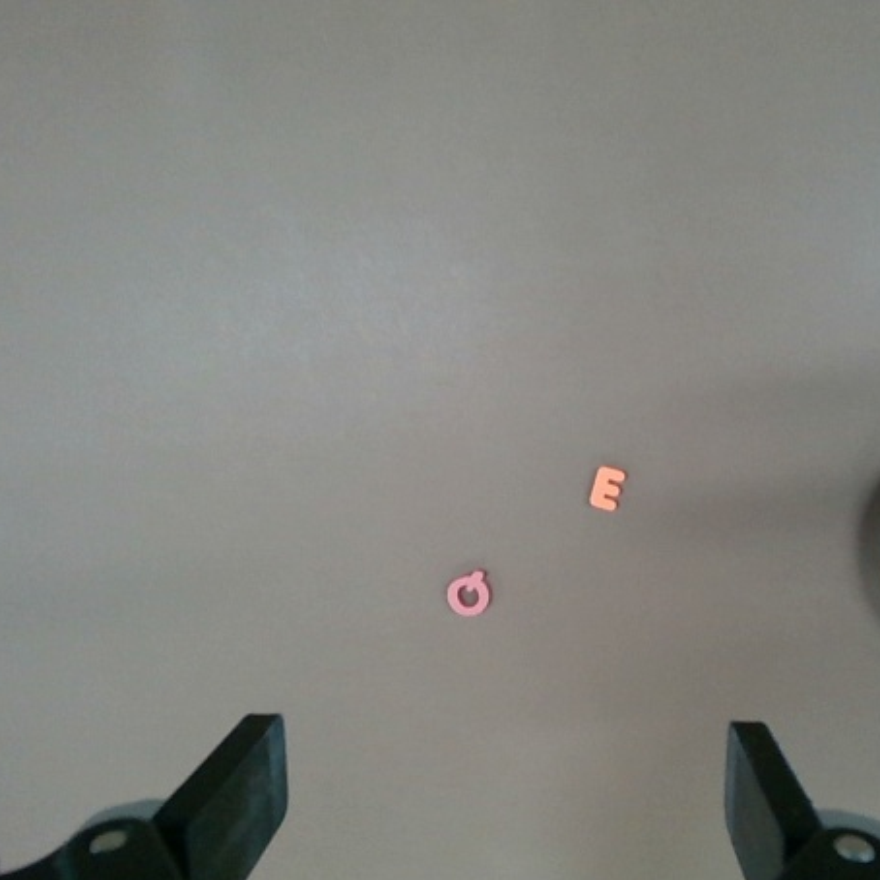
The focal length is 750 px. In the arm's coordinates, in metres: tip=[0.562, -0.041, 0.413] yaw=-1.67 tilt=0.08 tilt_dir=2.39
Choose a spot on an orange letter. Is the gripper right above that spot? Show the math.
Orange letter: at (607, 485)
Where the gripper would land: (567, 472)
Offset right in the image ≈ 0.031 m
Offset up in the image ≈ -0.010 m
Image right, in the arm's axes = (cos(yaw), sin(yaw)) = (cos(-1.67), sin(-1.67)) = (-0.099, -0.995)
Image up, in the arm's axes = (-sin(yaw), cos(yaw)) = (0.995, -0.099)
Move = offset right × image right + offset up × image up = 0.031 × (-0.099, -0.995) + (-0.010) × (0.995, -0.099) = (-0.013, -0.030) m
Target = tip + move = (0.562, -0.041) + (-0.013, -0.030) = (0.549, -0.071) m
Distance to move = √((-0.013)² + (-0.030)²) = 0.033 m
Lined up (within 0.02 m)? 0.033 ≥ 0.02, so no
